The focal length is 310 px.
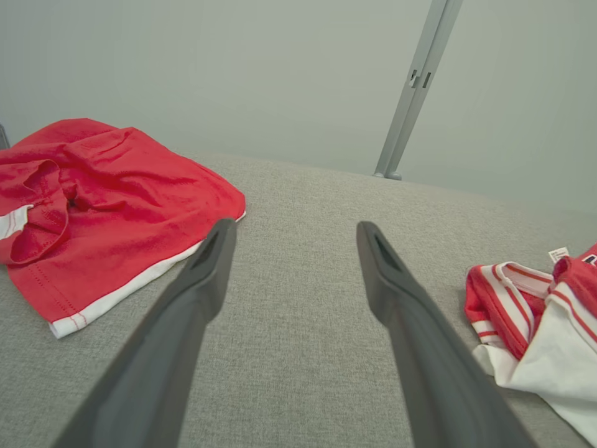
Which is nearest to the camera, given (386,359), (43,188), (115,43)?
(386,359)

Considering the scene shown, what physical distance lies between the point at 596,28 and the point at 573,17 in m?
0.07

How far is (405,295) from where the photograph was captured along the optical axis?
0.249 ft

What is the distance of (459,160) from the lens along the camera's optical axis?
804mm

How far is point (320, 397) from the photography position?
19.0 centimetres

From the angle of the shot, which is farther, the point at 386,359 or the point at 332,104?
the point at 332,104

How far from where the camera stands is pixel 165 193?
0.964ft

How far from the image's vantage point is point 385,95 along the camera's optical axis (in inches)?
27.16

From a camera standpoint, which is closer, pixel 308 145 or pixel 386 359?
pixel 386 359

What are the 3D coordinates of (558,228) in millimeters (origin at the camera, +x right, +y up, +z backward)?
(370, -6, -435)

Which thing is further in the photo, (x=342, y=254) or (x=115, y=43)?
(x=115, y=43)

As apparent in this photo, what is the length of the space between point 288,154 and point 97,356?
0.64 m

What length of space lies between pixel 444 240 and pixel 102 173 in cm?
36.3

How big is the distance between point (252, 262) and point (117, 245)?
0.11m

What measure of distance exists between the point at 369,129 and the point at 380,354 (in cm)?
61.9

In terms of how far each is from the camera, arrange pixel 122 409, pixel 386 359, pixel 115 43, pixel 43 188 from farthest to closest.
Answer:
pixel 115 43 → pixel 43 188 → pixel 386 359 → pixel 122 409

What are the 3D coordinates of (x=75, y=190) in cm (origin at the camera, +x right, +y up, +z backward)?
(-20.6, 3.1, -26.9)

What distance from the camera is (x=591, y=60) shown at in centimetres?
67.0

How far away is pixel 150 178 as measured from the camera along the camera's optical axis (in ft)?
0.97

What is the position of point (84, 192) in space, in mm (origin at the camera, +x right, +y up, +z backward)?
(-199, 29, -271)

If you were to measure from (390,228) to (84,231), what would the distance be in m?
0.30

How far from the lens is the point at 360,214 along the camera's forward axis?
35.5 centimetres

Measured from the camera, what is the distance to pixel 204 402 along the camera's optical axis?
6.92 inches
